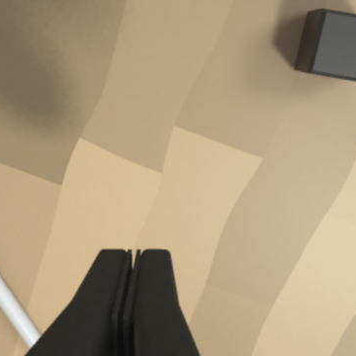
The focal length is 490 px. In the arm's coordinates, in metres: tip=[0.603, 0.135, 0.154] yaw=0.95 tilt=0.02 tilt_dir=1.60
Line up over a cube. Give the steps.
Cube: pixel (338, 44)
Going straight down, the gripper lands at: (149, 191)
Gap right in the picture ≈ 0.060 m
Gap up in the picture ≈ 0.054 m
Picture right, in the arm's axes = (cos(yaw), sin(yaw)) = (cos(0.95), sin(0.95)) = (0.582, 0.813)
Picture up, in the arm's axes = (-sin(yaw), cos(yaw)) = (-0.813, 0.582)
Move = gap right × picture right + gap up × picture up = 0.060 × (0.582, 0.813) + 0.054 × (-0.813, 0.582) = (-0.009, 0.080) m
New position = tip + move = (0.603, 0.135) + (-0.009, 0.080) = (0.594, 0.215) m
Length of the move = √((-0.009)² + 0.080²) = 0.081 m
Lined up before moving (within 0.02 m)? 0.081 ≥ 0.02, so no
